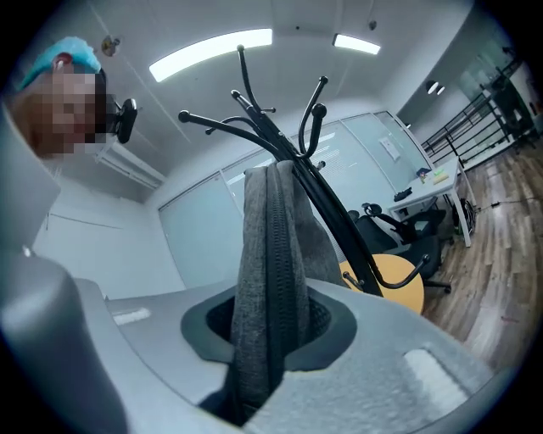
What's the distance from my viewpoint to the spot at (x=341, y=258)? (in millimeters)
~1319 millimeters

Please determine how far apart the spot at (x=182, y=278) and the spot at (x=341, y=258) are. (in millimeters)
~1918 millimeters

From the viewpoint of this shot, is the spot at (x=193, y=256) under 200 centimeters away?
yes

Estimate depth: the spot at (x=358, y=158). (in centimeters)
~164.9 centimeters

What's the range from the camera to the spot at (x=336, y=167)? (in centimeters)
~159.8 centimeters

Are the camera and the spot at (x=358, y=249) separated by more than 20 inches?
no

